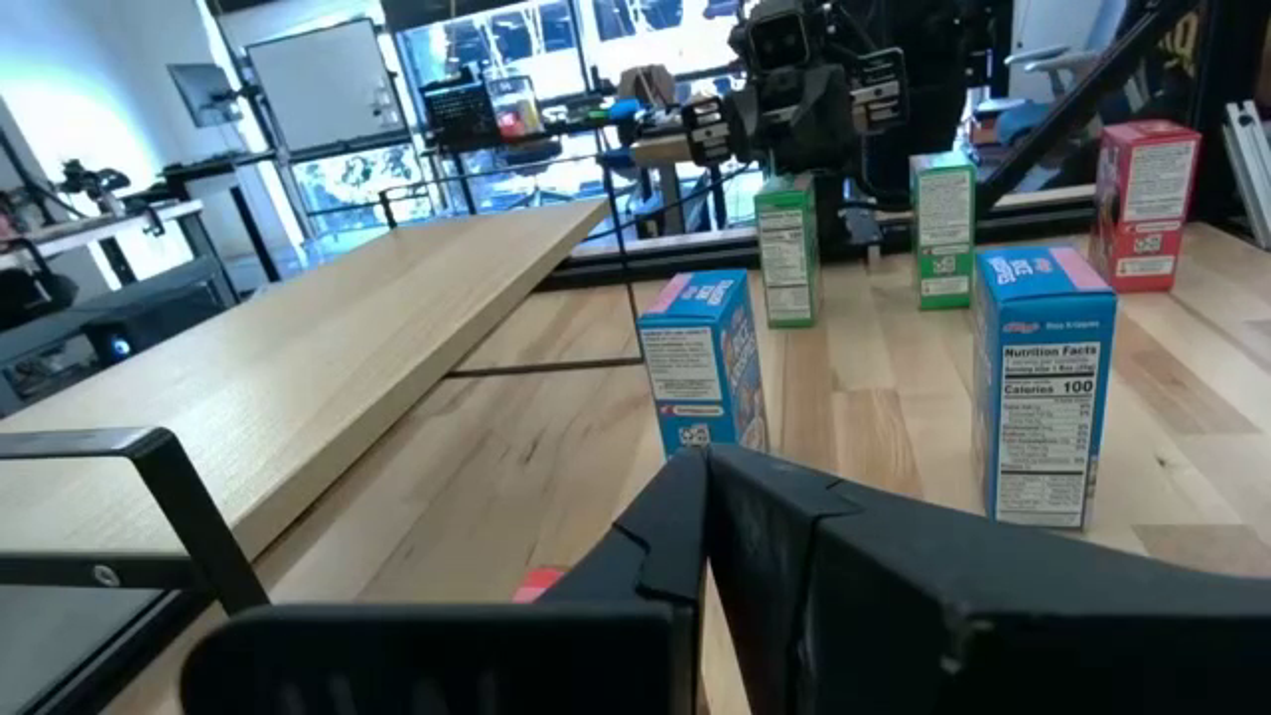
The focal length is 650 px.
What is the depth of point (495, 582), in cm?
35.2
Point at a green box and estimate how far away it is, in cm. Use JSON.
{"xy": [942, 171], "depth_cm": 50.2}
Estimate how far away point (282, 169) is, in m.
3.723
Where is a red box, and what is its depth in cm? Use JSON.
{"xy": [1148, 151], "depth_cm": 46.8}
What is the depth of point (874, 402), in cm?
44.3
